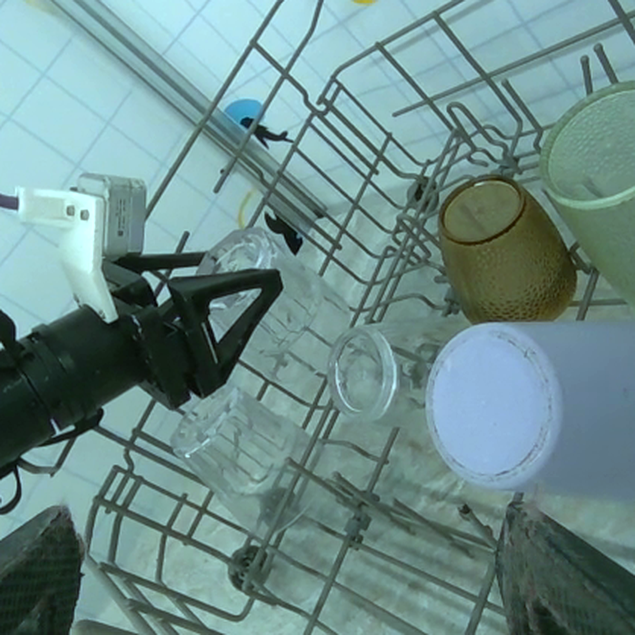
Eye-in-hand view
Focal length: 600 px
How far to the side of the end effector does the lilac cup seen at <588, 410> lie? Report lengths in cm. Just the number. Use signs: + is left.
-10.4
